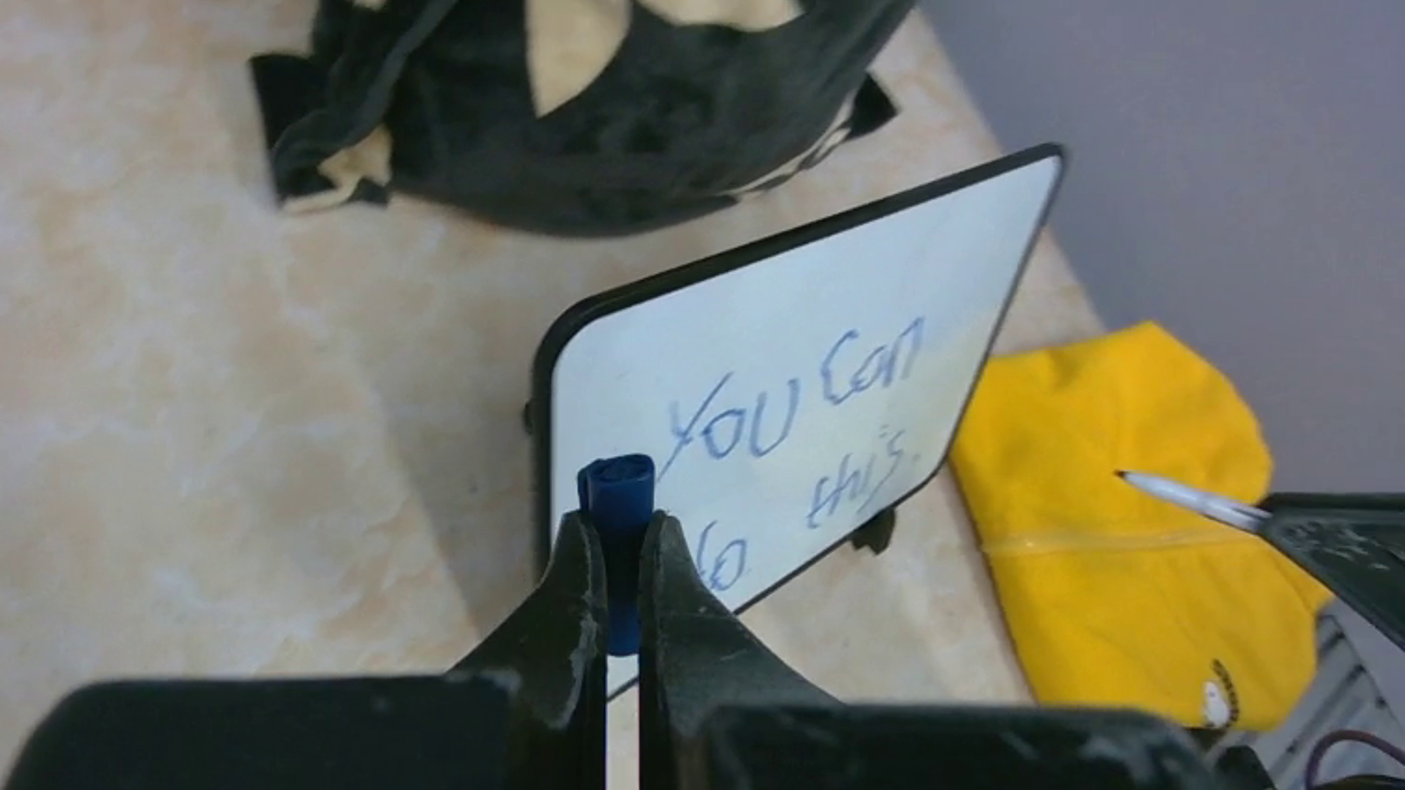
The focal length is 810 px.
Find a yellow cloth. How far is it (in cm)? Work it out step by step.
Location: (1159, 610)
Edge pixels: (1075, 345), (1207, 725)
Apparent span = sqrt((1207 - 1075)^2 + (725 - 345)^2) = 402 px
Physical span: about 26.9 cm
Depth = focal length * physical span / apparent span = 810 * 26.9 / 402 = 54.2 cm
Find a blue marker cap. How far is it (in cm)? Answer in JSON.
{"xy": [612, 479], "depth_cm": 13.7}
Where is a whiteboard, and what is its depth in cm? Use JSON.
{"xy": [770, 367], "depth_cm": 30.1}
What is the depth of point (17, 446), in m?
0.318
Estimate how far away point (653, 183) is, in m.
0.437
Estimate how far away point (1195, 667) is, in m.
0.526
